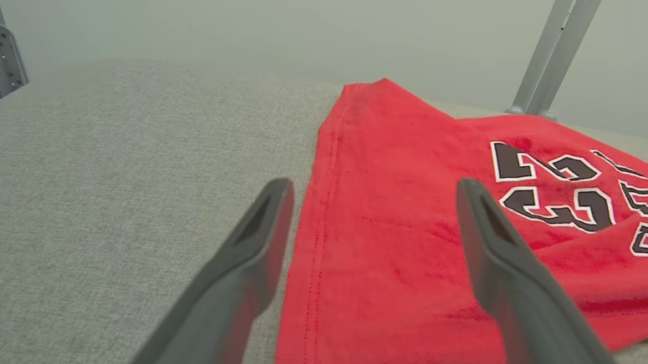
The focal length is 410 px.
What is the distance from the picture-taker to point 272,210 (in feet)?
0.307

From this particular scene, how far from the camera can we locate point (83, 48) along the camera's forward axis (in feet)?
2.575

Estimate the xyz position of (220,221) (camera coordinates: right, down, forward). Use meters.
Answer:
(-0.063, 0.024, 0.261)

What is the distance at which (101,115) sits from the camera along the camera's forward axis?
0.350 meters

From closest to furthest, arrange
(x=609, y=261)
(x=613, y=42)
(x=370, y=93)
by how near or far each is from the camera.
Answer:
1. (x=609, y=261)
2. (x=370, y=93)
3. (x=613, y=42)

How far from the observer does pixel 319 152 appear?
32.0 cm

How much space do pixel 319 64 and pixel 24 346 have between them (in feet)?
2.108

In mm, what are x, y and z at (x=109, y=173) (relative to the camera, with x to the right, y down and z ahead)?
(-145, -6, 290)

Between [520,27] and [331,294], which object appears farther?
[520,27]

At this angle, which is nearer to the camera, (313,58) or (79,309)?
(79,309)

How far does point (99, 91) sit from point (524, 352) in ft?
1.362

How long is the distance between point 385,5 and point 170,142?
1.626ft

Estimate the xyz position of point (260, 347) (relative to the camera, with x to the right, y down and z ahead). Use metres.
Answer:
(-0.030, 0.080, 0.203)

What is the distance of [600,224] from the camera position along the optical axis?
26.9cm

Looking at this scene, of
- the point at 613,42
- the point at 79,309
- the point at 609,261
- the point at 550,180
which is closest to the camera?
the point at 79,309

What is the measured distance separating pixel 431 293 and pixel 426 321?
3.0 cm

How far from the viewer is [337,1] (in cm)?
68.2

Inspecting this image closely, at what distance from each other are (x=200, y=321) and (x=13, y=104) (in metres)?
0.398

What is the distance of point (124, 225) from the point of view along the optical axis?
253 millimetres

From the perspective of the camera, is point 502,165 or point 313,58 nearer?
point 502,165

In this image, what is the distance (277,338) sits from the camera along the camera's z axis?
0.678ft

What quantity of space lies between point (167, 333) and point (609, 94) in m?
0.885

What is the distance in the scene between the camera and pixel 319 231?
253mm
